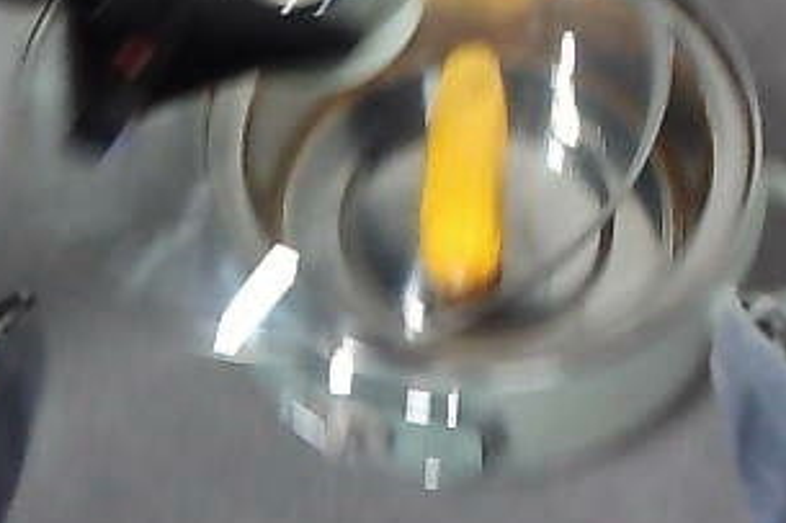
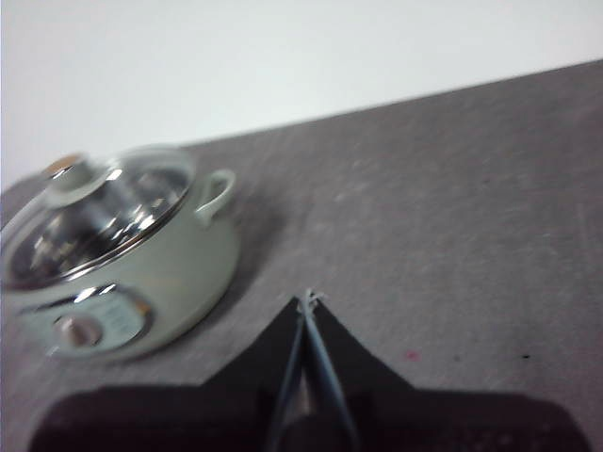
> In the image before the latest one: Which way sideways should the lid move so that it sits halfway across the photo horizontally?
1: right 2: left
2
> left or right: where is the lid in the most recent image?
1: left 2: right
1
